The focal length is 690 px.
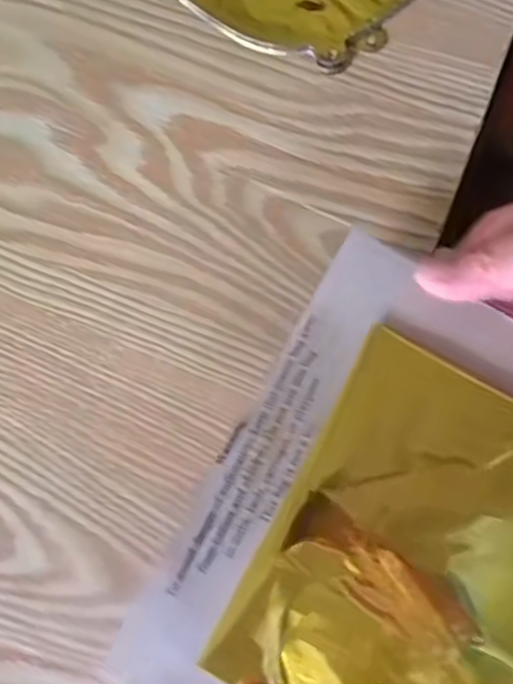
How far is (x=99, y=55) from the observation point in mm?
353

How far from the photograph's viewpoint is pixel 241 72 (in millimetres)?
354

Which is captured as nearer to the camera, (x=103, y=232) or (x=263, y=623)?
(x=263, y=623)

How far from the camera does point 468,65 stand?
0.36 m

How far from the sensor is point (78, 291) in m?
0.32

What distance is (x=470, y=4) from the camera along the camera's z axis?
1.222ft

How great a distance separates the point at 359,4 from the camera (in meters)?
0.37

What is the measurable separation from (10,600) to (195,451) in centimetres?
9.9

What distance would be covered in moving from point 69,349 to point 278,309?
0.323 ft

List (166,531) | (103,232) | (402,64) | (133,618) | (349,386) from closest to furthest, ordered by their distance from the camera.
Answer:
(133,618), (349,386), (166,531), (103,232), (402,64)

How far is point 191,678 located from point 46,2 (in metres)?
0.33

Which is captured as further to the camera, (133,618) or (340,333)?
(340,333)

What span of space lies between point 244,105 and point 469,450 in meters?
0.20

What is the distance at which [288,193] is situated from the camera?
0.34 m

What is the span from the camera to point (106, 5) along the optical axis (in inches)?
14.14

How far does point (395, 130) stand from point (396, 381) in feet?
0.48

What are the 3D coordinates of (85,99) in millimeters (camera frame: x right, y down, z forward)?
(-88, -124, 345)

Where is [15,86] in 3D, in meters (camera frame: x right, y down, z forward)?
(-0.124, -0.131, 0.342)

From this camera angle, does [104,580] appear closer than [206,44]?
Yes

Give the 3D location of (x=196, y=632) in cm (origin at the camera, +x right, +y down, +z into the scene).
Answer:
(-2.2, 10.1, 24.2)

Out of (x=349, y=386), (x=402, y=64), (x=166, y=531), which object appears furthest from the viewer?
(x=402, y=64)

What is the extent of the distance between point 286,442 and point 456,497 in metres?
0.06

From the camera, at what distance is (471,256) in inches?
10.59
